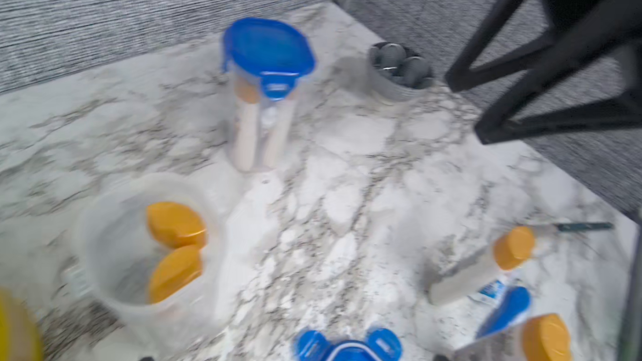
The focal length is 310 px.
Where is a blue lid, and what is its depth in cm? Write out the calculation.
Location: (266, 46)
Endpoints: (226, 29), (302, 76)
Span in pixels = sqrt((302 - 226)**2 + (76 - 29)**2) = 89 px
Actual span ~ 8.1 cm
Depth = focal length * actual span / span in pixels = 310 * 8.1 / 89 = 28.2 cm
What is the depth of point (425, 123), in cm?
51.7
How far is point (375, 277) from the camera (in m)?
0.342
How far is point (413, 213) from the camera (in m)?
0.404
